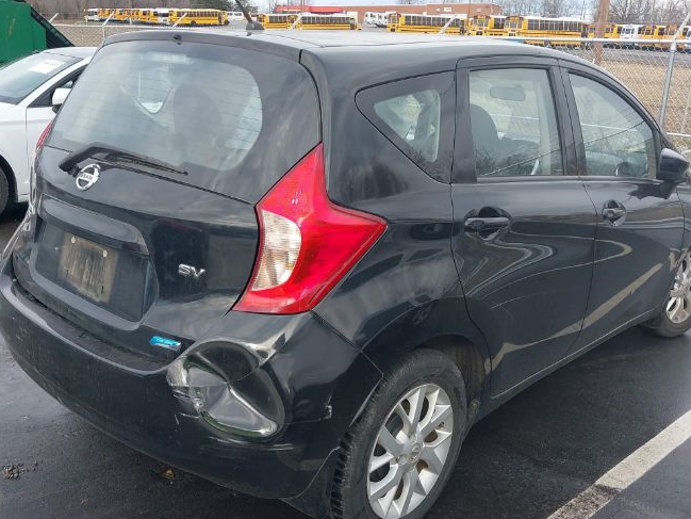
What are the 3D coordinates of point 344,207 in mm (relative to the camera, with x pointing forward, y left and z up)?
(2406, 3, 165)

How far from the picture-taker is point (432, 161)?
2.74 m

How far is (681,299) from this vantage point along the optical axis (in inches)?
191

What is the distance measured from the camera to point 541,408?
396cm

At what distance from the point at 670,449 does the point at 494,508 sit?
3.56 feet

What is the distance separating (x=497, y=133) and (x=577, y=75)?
812 mm

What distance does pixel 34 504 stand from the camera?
2922 mm

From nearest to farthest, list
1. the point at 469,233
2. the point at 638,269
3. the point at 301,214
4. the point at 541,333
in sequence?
the point at 301,214
the point at 469,233
the point at 541,333
the point at 638,269

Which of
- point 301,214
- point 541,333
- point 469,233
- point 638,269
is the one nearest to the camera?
point 301,214

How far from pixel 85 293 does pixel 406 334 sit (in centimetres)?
115

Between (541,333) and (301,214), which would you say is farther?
(541,333)

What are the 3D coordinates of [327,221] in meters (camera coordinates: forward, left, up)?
(2.35, 0.06, 0.12)

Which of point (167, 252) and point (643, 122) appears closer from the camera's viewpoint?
point (167, 252)

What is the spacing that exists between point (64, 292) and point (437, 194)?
55.3 inches

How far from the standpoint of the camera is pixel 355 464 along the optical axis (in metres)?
2.51

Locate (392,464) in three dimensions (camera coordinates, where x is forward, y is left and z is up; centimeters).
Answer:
(270, -17, -73)

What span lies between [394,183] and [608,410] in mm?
2124

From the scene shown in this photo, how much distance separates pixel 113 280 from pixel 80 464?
1037mm

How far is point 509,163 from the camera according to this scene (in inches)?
122

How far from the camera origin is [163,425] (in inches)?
95.8

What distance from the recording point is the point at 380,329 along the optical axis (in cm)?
243

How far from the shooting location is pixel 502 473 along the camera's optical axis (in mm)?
3311

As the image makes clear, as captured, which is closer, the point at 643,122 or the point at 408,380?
the point at 408,380
